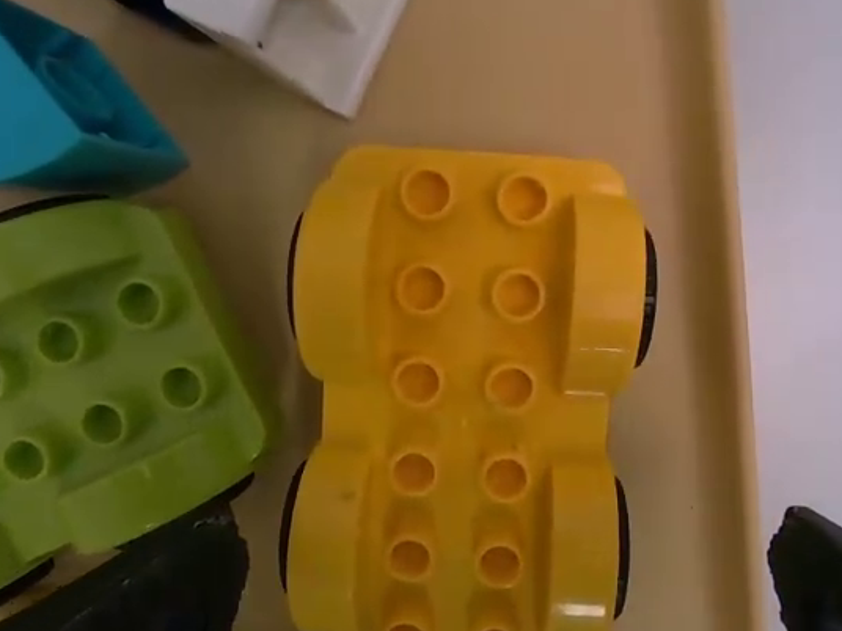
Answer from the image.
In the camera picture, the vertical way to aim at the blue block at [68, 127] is up.
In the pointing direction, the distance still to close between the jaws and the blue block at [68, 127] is 1 in.
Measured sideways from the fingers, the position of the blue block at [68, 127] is 3 in to the left.
